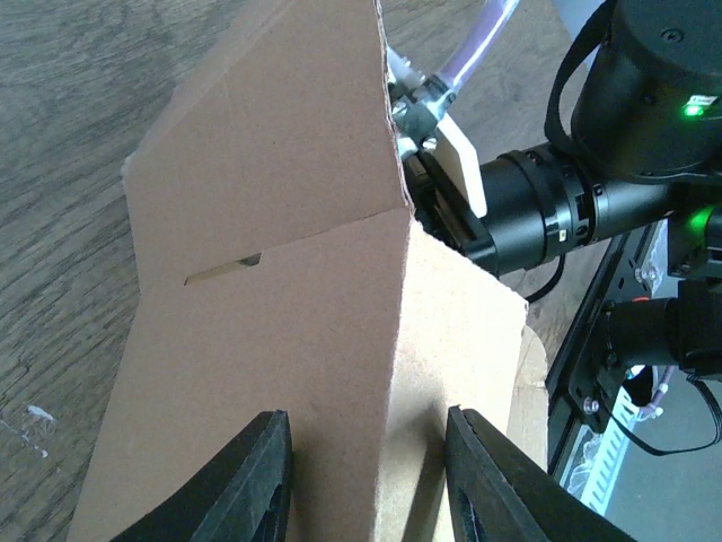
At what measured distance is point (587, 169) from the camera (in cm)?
20.0

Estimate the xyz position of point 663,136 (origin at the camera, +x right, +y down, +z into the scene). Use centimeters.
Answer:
(10.6, -4.9, 15.6)

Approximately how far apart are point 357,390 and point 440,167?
144 mm

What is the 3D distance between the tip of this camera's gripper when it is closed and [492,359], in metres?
0.036

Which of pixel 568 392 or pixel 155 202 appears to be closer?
pixel 155 202

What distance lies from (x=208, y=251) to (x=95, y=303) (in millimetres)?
93

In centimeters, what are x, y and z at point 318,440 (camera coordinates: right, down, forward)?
(-0.9, 3.3, 8.9)

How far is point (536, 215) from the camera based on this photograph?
200mm

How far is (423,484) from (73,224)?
20.8 centimetres

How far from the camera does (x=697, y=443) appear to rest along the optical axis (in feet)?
1.723

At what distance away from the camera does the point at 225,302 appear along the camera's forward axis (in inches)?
5.48

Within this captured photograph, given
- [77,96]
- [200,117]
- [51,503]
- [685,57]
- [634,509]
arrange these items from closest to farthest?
[685,57] < [200,117] < [51,503] < [77,96] < [634,509]

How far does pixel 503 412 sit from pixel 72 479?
0.638ft

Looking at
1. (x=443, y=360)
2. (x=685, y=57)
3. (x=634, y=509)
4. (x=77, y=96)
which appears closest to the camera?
(x=443, y=360)

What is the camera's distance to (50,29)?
0.219 meters

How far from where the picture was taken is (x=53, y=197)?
8.21 inches

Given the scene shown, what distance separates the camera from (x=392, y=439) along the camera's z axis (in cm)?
8.1

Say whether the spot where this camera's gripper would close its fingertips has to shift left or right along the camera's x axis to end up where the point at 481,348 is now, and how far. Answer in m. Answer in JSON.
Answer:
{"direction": "right", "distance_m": 0.027}

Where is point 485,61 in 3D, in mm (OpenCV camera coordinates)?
(114, -202, 417)

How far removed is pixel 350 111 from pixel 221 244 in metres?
0.069

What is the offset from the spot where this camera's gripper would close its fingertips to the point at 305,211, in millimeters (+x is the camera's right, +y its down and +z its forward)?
(-16, -51, 20)

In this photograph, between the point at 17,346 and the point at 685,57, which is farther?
the point at 17,346

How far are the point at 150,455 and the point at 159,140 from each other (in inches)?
5.04

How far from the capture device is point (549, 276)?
416 millimetres

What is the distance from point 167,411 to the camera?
149 millimetres

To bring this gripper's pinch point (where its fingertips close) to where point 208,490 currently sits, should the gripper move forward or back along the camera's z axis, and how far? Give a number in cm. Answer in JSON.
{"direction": "back", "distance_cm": 3.5}

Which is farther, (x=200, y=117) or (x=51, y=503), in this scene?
(x=51, y=503)
